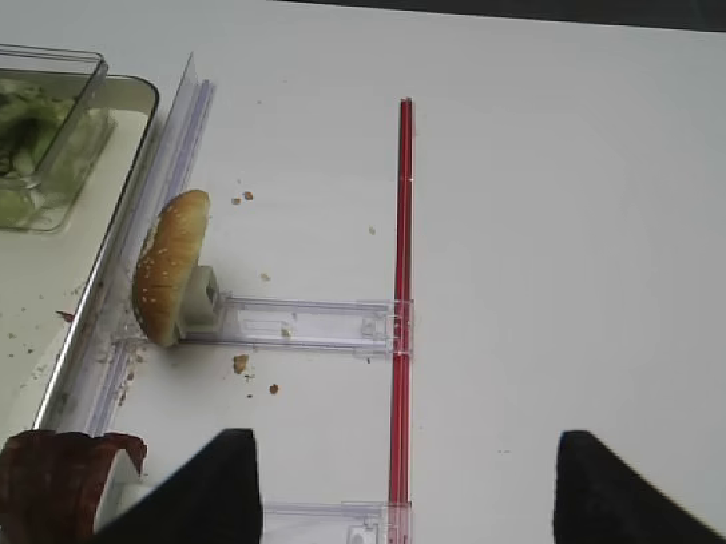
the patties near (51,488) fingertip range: 22.0 centimeters
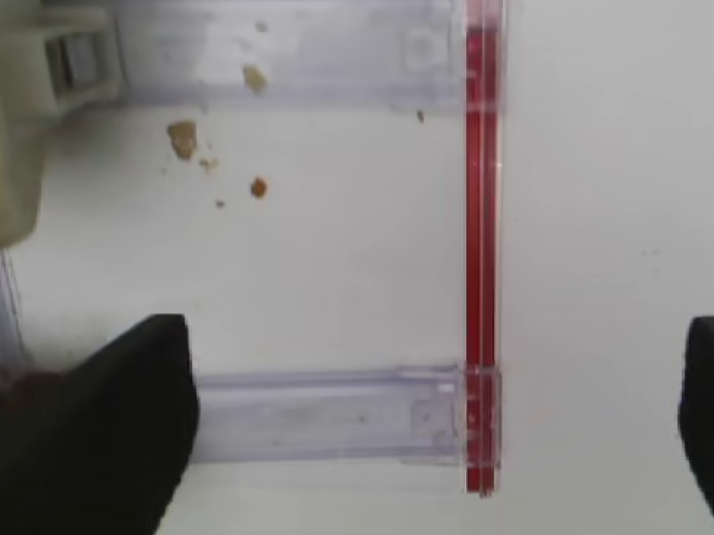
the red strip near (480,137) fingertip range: 12.1 centimeters
